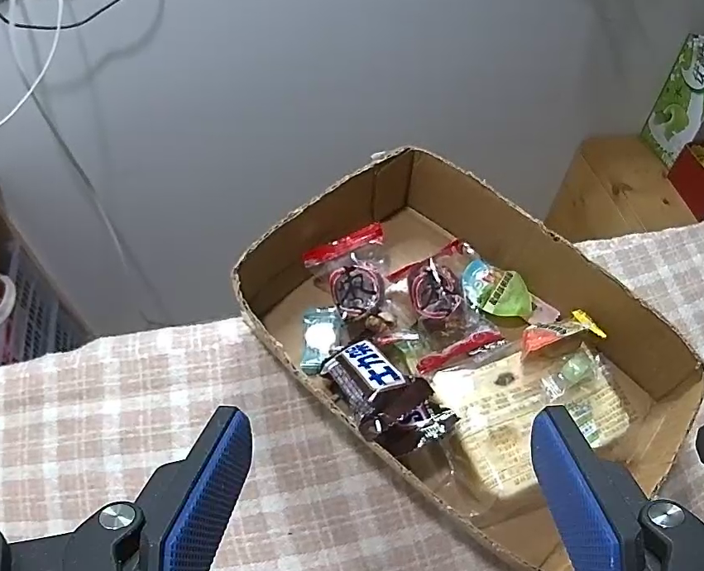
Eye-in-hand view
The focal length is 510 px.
From where the picture was taken, the surface at (124, 211) is about seventy-two centimetres away.
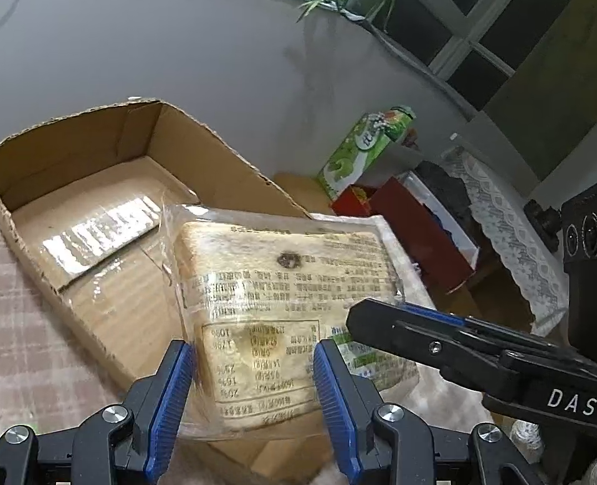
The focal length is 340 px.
From where the picture was taken, the surface at (513, 281) is about ninety-nine centimetres away.
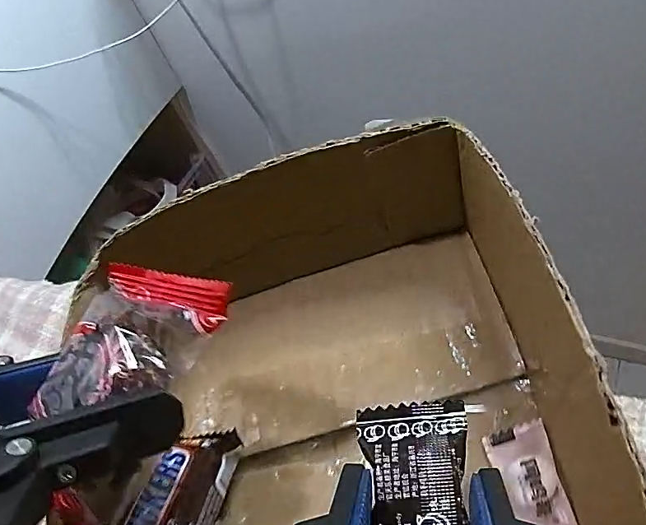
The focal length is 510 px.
From where the picture was taken, the surface at (190, 93) is about seventy centimetres away.
